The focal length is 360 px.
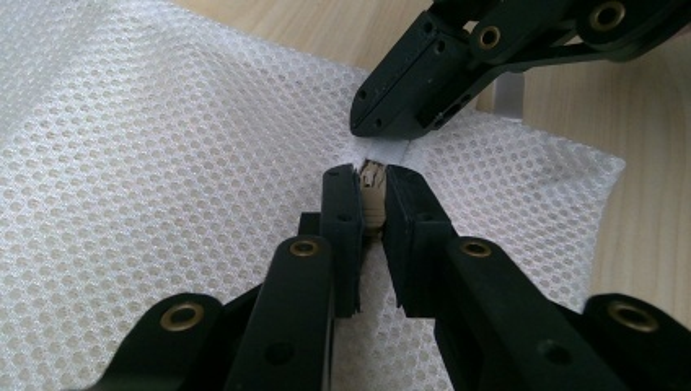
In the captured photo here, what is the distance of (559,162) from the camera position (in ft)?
0.40

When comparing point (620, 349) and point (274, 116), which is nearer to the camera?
point (620, 349)

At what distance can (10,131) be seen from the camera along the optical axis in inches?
4.31

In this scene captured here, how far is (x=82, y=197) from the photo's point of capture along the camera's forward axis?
4.21 inches

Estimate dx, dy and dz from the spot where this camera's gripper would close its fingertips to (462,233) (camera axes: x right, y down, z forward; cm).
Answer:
(2.9, 1.1, 0.8)

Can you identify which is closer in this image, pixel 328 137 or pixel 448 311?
pixel 448 311

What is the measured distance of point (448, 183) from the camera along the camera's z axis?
0.13 m

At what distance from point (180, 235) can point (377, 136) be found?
0.07 m

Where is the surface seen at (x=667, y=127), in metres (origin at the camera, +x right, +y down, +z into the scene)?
(0.138, -0.029, 0.150)

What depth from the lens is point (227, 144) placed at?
4.76 inches

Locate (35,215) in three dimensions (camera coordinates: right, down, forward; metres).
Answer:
(-0.091, 0.006, 0.103)

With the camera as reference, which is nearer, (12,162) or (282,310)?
(282,310)

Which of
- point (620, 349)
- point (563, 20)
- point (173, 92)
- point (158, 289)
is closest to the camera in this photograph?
point (620, 349)

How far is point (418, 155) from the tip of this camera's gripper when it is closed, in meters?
0.03

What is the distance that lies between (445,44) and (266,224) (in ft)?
0.24

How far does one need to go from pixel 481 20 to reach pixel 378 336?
8.7 cm

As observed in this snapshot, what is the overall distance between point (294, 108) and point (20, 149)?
0.09 meters

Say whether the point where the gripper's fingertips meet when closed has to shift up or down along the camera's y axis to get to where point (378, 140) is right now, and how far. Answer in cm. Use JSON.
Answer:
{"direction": "up", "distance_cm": 2.2}

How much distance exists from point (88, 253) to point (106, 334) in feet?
0.08

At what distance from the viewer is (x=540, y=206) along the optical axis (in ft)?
0.40

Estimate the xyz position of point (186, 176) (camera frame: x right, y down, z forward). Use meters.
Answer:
(-0.052, -0.006, 0.115)

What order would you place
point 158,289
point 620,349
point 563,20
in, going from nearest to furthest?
point 620,349
point 563,20
point 158,289

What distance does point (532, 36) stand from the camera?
76mm

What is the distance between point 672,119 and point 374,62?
13.2cm

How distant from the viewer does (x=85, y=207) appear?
106 mm

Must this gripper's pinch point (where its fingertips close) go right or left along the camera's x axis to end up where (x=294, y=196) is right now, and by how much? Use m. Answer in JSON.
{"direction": "left", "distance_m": 0.027}

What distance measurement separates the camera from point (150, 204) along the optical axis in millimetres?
110
